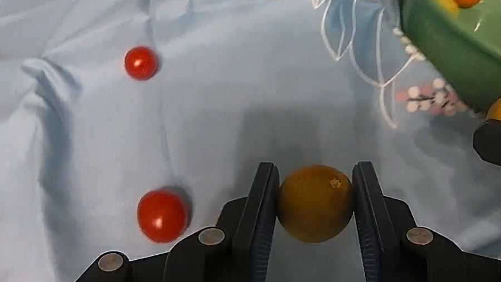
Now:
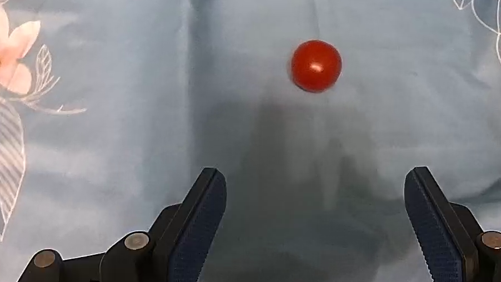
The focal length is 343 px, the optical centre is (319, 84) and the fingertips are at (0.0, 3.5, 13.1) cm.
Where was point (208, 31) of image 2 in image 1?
[68, 201]
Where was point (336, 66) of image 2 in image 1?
[182, 210]
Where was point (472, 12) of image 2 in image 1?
[350, 61]
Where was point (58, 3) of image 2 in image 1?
out of view
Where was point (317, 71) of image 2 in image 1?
[158, 226]
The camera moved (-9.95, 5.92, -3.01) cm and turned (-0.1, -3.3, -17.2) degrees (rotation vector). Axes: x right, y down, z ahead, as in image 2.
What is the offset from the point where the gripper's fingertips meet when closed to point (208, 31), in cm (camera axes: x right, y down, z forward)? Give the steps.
Same point in image 1: (68, 201)
Lens distortion: too large to triangulate
Depth ≈ 21.3 cm
Right of the camera ≈ -7.2 cm
Down from the camera ≈ -3.4 cm
Offset = (right, down, depth) - fingertips = (-7.2, -3.4, 21.3) - (0.0, 3.5, 13.1) = (-7.2, -6.9, 8.2) cm
Between the fingers? no
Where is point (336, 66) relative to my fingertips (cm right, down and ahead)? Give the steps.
Same point in image 1: (182, 210)
Lens distortion: too large to triangulate
Depth ≈ 20.6 cm
Right of the camera = (x - centre x) × depth / focal length = (336 - 319) × 20.6 / 343 = 1.0 cm
Down from the camera = (y - centre y) × depth / focal length = (66 - 84) × 20.6 / 343 = -1.1 cm
Offset = (right, down, depth) - fingertips = (1.0, -1.1, 20.6) - (0.0, 3.5, 13.1) = (1.0, -4.6, 7.5) cm
Between the fingers? no
